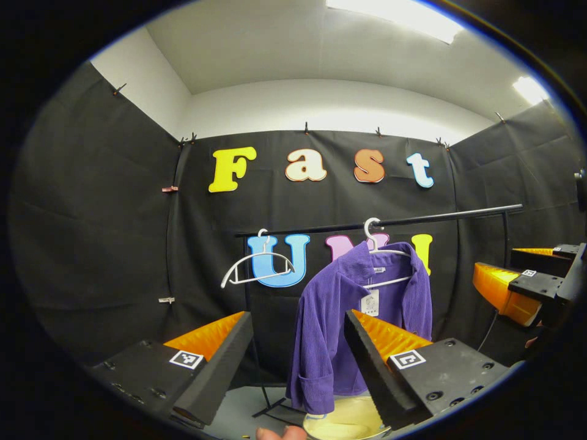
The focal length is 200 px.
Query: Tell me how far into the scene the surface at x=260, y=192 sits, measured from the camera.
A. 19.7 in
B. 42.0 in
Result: B.
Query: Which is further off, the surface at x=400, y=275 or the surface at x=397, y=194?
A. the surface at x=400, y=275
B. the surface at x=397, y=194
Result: B.
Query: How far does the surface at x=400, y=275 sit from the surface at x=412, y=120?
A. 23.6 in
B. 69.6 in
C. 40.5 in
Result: B.
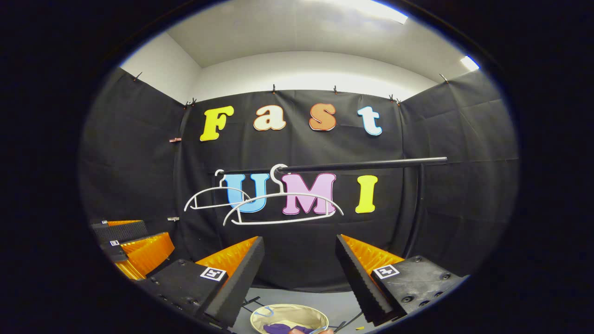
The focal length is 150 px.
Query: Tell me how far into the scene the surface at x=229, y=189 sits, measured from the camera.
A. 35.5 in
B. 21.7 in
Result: A.
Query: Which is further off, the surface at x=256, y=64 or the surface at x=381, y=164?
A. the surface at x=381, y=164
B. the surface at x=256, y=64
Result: B.
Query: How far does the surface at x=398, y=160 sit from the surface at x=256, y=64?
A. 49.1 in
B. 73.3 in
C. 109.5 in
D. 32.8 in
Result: B.
